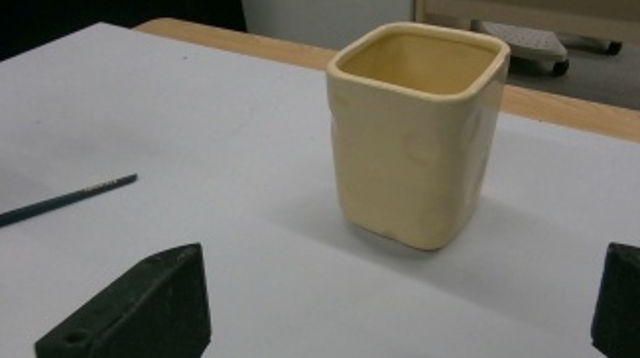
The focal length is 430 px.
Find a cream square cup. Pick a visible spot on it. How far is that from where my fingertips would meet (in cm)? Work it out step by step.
Where the fingertips would meet: at (395, 258), depth ≈ 11.2 cm
Cream square cup: at (416, 77), depth ≈ 27.4 cm
Ahead = object depth - fingertip depth = 27.4 - 11.2 = 16.2 cm
Right of the fingertips ≈ 2.6 cm
Down from the fingertips ≈ -10.6 cm
Total distance = √(ahead² + right² + down²) = √(16.2² + 2.6² + (-10.6)²) = 19.5 cm
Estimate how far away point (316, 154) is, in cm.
35.2
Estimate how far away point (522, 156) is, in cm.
33.9
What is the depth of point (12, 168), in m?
0.36
